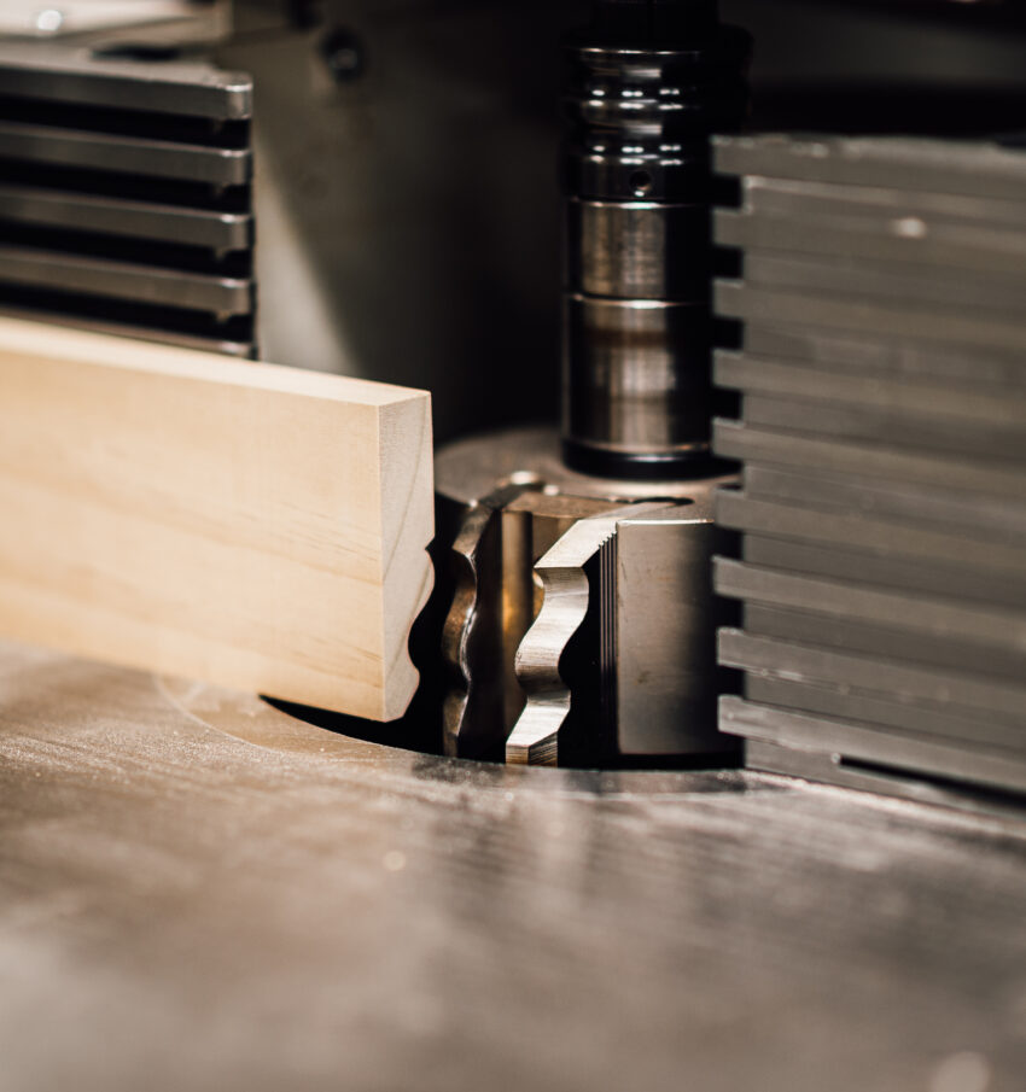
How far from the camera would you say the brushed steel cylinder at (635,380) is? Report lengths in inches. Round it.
Around 29in.
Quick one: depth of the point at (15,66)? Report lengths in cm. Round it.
It's 80cm away.
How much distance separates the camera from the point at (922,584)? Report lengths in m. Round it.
The camera is 0.64m from the point at (922,584).
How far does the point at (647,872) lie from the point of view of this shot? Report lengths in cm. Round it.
63cm from the camera.
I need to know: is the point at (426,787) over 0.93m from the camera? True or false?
false
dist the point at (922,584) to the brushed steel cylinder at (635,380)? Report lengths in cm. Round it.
My estimate is 14cm.
